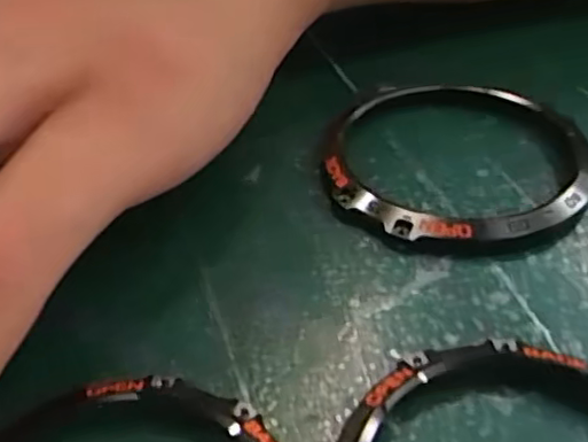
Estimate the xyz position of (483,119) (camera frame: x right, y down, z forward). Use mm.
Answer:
(38, -20, 148)

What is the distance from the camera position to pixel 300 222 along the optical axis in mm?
126

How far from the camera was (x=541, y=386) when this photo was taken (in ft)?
0.330

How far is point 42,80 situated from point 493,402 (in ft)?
0.249

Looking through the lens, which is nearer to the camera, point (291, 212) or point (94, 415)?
point (94, 415)

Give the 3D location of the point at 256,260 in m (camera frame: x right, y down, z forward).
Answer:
(-0.006, 0.006, 0.119)

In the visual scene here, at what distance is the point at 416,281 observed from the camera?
11.3cm

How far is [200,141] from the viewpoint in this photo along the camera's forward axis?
11.6cm

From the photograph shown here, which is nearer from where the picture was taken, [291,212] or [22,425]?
[22,425]

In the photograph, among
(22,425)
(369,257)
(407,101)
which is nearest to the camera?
(22,425)

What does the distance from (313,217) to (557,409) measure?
0.049 metres

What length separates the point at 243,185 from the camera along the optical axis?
13.3cm

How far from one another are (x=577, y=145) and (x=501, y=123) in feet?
0.059

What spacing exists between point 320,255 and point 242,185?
0.074 ft

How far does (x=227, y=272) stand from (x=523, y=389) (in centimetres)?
4.7

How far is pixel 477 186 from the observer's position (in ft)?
0.422

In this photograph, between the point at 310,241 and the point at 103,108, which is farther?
the point at 310,241

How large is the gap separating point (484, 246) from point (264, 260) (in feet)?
0.115

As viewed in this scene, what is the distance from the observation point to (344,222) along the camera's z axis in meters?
0.123

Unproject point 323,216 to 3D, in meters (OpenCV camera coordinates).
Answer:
(0.005, -0.001, 0.125)

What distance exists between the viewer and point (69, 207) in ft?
0.309

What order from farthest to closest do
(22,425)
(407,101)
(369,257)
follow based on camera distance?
(407,101) → (369,257) → (22,425)

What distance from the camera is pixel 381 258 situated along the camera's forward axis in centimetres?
11.6
